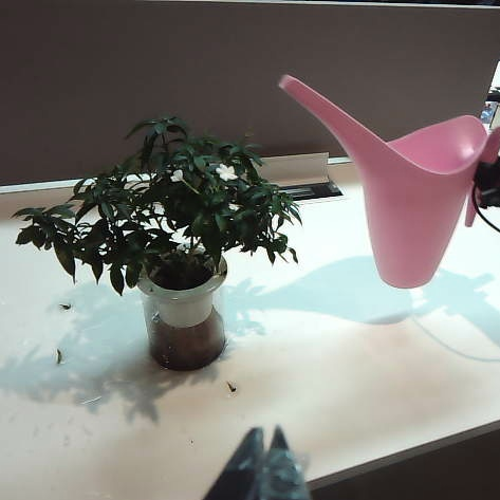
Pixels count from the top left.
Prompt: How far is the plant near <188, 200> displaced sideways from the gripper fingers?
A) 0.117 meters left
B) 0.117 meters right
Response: A

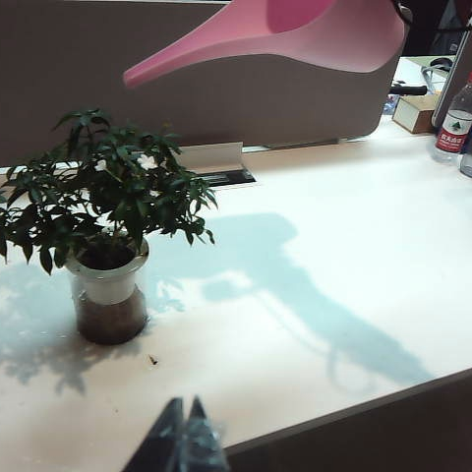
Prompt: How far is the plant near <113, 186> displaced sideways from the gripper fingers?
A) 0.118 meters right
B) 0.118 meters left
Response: B

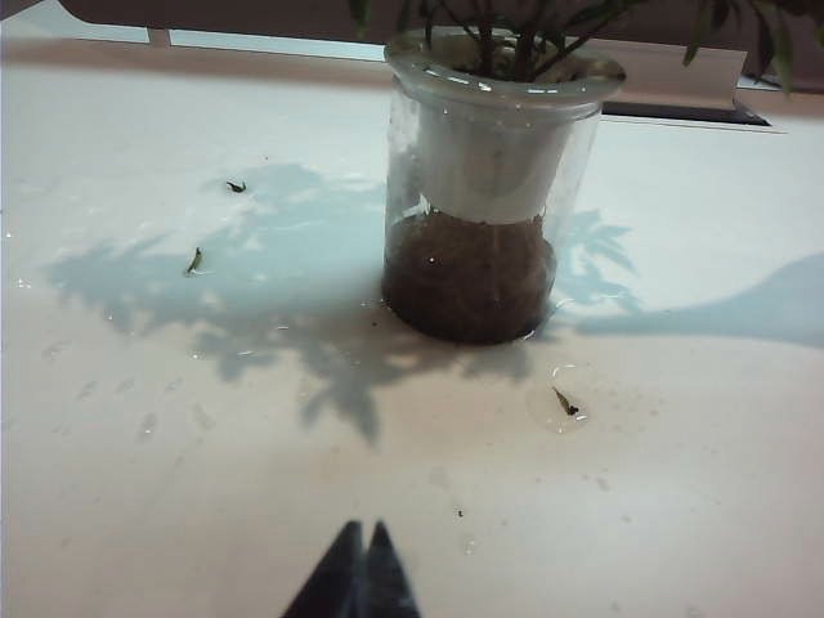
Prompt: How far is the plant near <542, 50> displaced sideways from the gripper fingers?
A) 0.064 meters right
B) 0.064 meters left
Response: A

